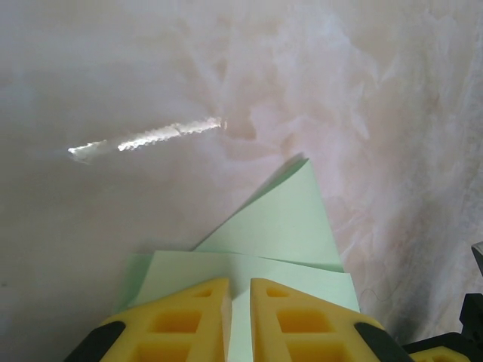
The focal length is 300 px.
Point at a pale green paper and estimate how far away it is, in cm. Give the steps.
Pixel: (282, 224)
Opposite edges: (269, 258), (281, 175)
Apparent span = √((281 - 269)² + (258 - 175)²) = 84 px
Physical span ≈ 2.9 cm
Distance = focal length × physical span / apparent span = 300 × 2.9 / 84 = 10.4 cm
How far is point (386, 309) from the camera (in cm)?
17.4
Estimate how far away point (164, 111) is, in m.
0.07
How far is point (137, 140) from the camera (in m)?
0.07
